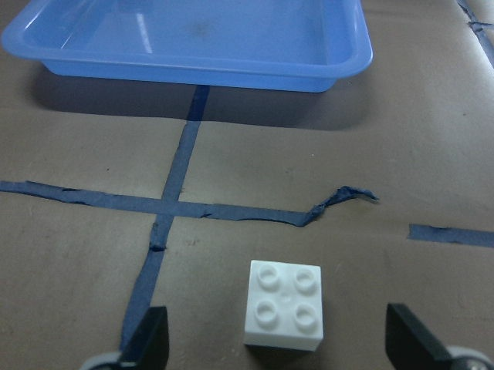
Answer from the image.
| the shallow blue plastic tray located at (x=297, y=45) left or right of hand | right |
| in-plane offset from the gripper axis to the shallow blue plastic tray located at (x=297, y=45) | 1.2 inches to the right, then 6.5 inches up |
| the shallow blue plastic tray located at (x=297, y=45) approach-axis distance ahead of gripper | 6.4 inches |
